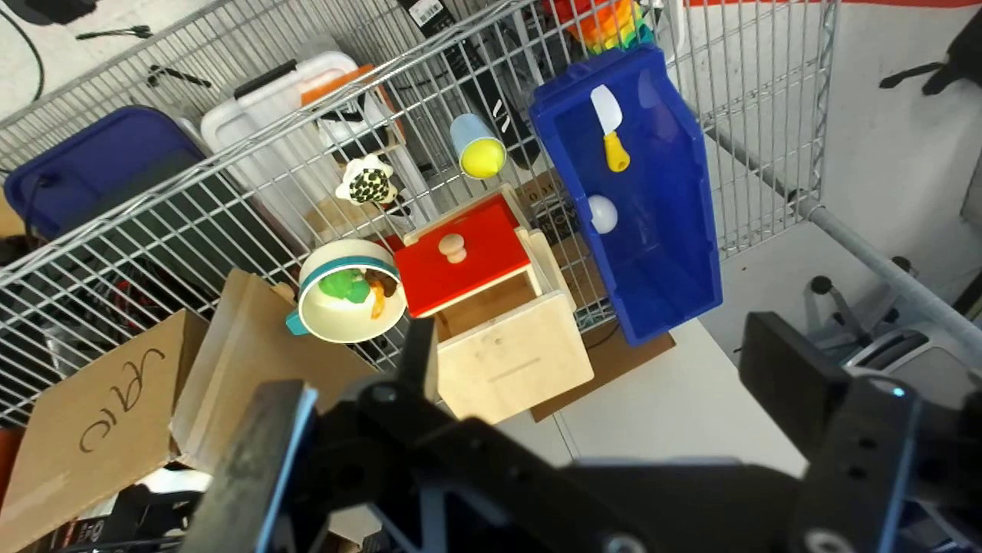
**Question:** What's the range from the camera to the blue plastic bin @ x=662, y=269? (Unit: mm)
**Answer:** 765 mm.

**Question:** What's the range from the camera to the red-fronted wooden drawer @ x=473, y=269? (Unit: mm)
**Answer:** 493 mm.

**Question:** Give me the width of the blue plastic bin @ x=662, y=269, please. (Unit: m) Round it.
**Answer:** 0.13 m.

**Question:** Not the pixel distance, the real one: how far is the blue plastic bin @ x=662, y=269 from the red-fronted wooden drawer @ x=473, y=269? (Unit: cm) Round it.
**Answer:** 37 cm.

